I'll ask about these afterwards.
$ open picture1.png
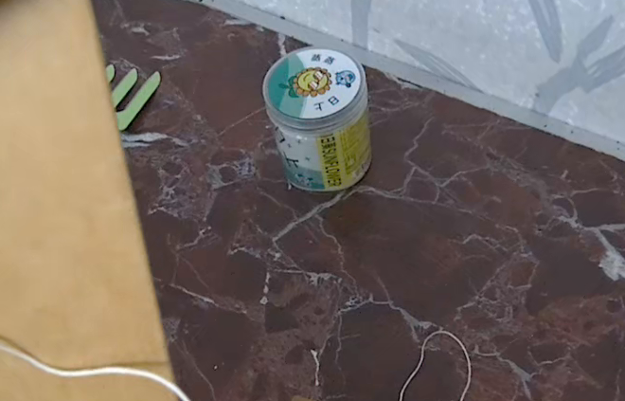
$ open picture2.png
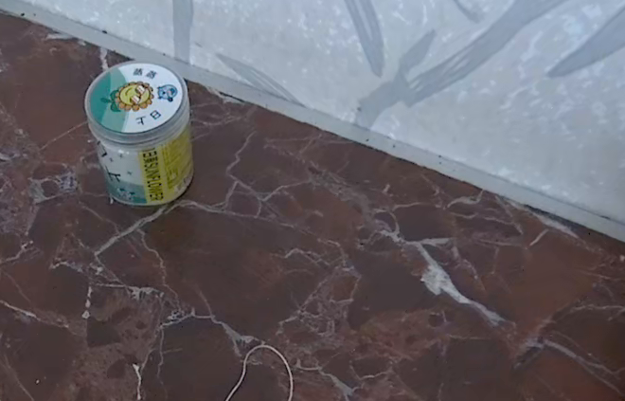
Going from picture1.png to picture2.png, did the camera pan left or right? right
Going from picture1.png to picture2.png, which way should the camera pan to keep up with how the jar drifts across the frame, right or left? left
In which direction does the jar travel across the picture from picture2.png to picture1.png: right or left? right
